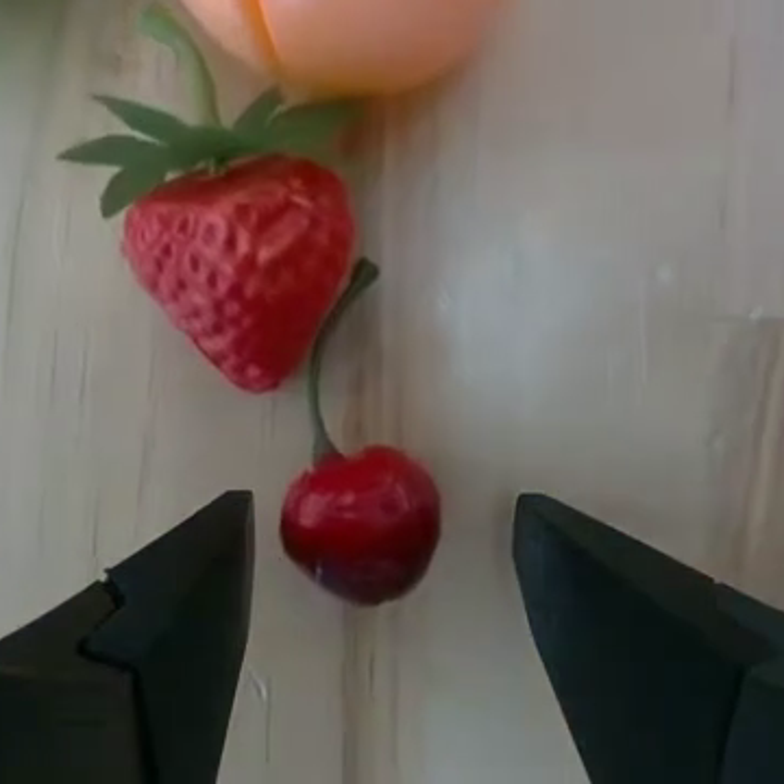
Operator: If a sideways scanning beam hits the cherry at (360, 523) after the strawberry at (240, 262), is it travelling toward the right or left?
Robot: right
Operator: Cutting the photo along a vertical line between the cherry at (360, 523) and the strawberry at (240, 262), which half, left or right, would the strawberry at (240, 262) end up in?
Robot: left
